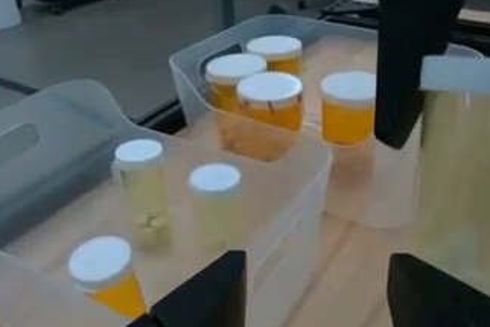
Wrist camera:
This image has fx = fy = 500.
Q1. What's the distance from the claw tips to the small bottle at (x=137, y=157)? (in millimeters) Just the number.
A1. 187

